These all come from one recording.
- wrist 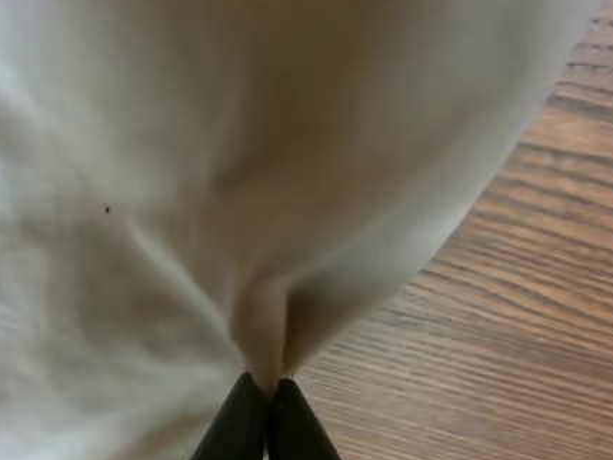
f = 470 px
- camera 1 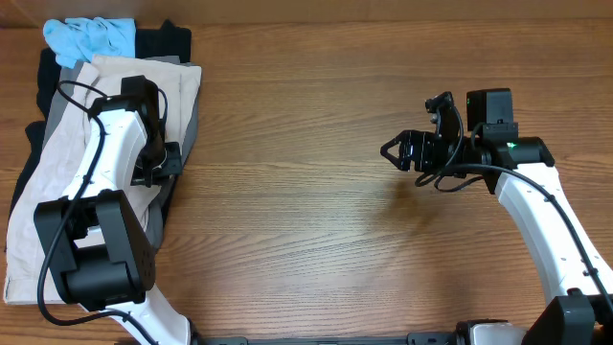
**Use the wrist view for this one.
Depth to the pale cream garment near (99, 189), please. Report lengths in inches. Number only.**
4.8

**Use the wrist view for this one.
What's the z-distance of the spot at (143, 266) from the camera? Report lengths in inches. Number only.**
5.1

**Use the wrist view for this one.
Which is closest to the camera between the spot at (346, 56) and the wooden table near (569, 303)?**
spot at (346, 56)

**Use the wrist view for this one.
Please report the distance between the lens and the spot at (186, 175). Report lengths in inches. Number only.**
4.9

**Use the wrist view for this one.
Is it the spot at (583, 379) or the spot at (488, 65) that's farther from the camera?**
spot at (583, 379)

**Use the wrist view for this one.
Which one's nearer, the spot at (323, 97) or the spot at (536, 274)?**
spot at (323, 97)

